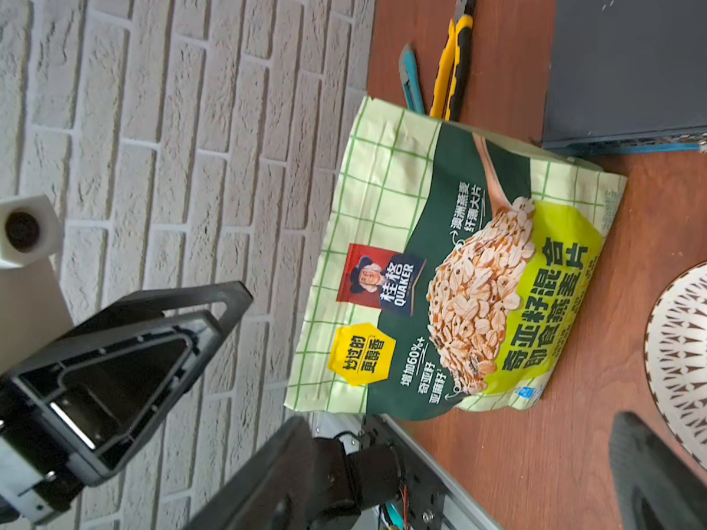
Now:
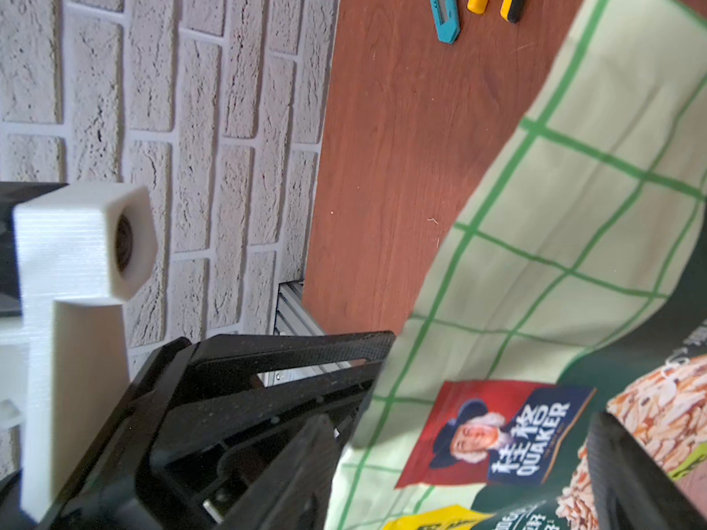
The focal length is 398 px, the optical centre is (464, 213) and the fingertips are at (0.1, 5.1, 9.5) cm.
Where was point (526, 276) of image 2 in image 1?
[369, 192]
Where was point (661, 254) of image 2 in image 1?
[418, 179]
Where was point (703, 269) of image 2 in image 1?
[440, 188]
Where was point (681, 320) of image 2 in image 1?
[444, 215]
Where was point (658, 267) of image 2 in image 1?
[418, 185]
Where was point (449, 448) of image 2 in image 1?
[358, 281]
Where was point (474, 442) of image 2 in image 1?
[369, 279]
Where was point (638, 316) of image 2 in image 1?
[418, 209]
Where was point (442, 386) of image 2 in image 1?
[349, 246]
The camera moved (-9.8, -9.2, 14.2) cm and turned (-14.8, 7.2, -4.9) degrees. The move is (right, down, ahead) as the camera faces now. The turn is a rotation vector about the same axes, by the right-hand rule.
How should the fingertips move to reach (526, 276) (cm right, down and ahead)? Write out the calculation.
In image 1: (369, 192)
Lens distortion: small
Corrected for the turn = (369, 192) rotated by (14.8, -7.2, 4.9) degrees = (314, 71)
Parallax in x = 314 - 526 = -212 px
Pixels from centre = 314 - 464 = -150 px
Depth = (focal length × move right - pixels from centre × move ahead) / parallax = (398 × (-9.8) - (-150) × 14.2) / (-212) = (-3900.4 - (-2130)) / (-212) = -1770.4 / (-212) = 8.4 cm
Right of the camera = (x - centre x) × depth / focal length = (526 - 464) × 8.4 / 398 = 1.3 cm
Down from the camera = (y - centre y) × depth / focal length = (276 - 213) × 8.4 / 398 = 1.3 cm
Offset = (right, down, depth) - fingertips = (1.3, 1.3, 8.4) - (0.1, 5.1, 9.5) = (1.2, -3.8, -1.1) cm
Between the fingers? no
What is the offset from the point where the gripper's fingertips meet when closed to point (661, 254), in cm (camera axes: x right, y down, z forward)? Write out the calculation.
In image 1: (418, 179)
Lens distortion: small
Corrected for the turn = (418, 179) rotated by (14.8, -7.2, 4.9) degrees = (370, 62)
Parallax in x = 370 - 661 = -291 px
Pixels from centre = 370 - 464 = -94 px
Depth = (focal length × move right - pixels from centre × move ahead) / parallax = (398 × (-9.8) - (-94) × 14.2) / (-291) = (-3900.4 - (-1334.8)) / (-291) = -2565.6 / (-291) = 8.8 cm
Right of the camera = (x - centre x) × depth / focal length = (661 - 464) × 8.8 / 398 = 4.4 cm
Down from the camera = (y - centre y) × depth / focal length = (254 - 213) × 8.8 / 398 = 0.9 cm
Offset = (right, down, depth) - fingertips = (4.4, 0.9, 8.8) - (0.1, 5.1, 9.5) = (4.3, -4.2, -0.7) cm
Between the fingers? no
